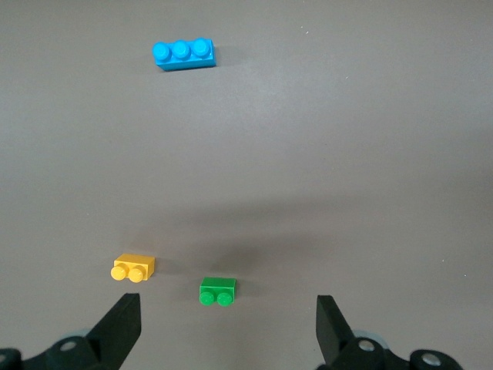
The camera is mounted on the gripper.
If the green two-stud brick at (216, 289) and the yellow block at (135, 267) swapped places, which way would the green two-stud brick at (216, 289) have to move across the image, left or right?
left
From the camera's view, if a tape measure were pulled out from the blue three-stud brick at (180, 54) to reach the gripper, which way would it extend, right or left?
right
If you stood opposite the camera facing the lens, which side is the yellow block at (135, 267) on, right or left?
right
